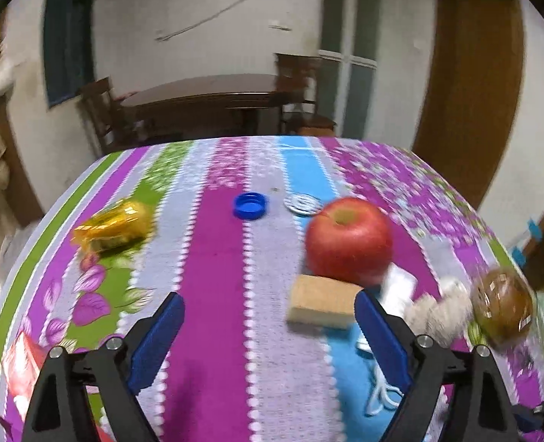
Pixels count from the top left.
### In terms of depth, which comes first from the camera: the spot at pixel column 387, row 100 or the spot at pixel column 354, row 154?
the spot at pixel column 354, row 154

### Find the distance between the spot at pixel column 194, row 428 and the camera. Measure in meters.
0.103m

### Measure how far the spot at pixel column 387, row 100 and the spot at pixel column 329, row 262 are from each other. Measure in meters.
2.595m

